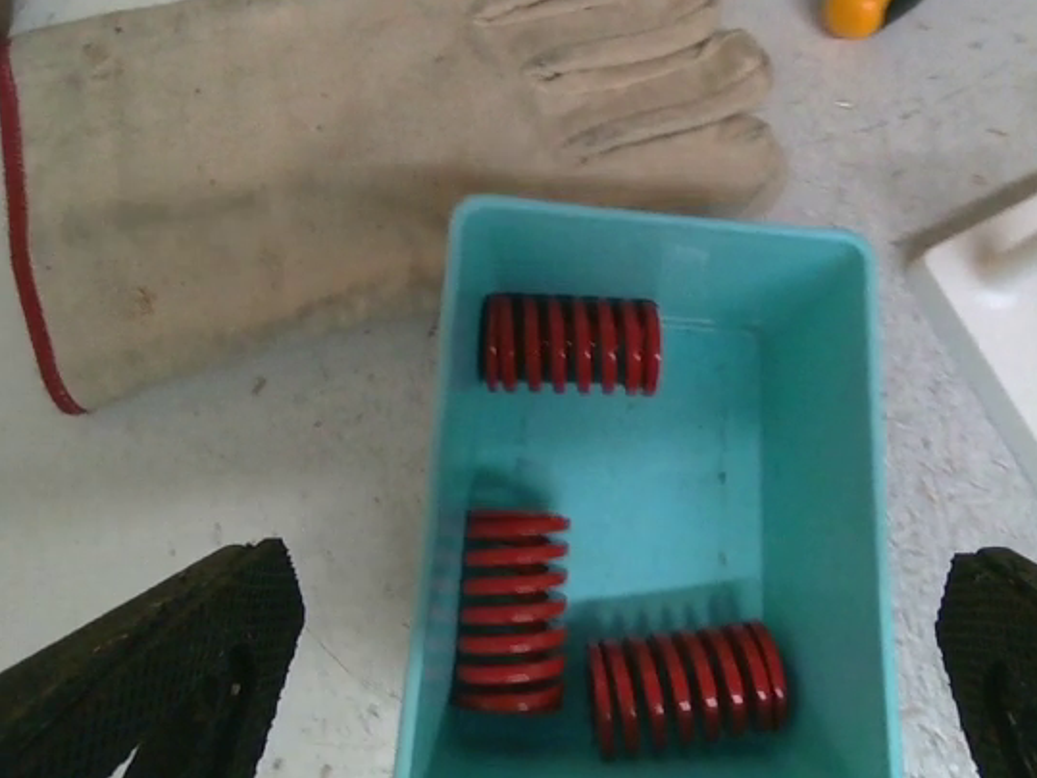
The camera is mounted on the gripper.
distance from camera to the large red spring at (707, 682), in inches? 7.8 in.
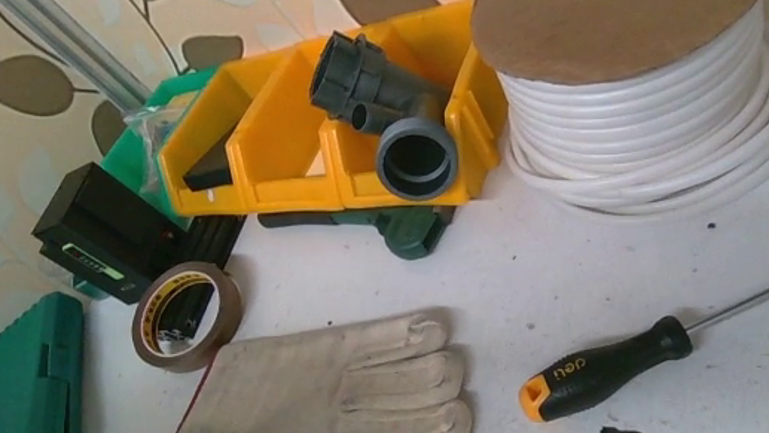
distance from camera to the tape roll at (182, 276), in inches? 20.8 in.
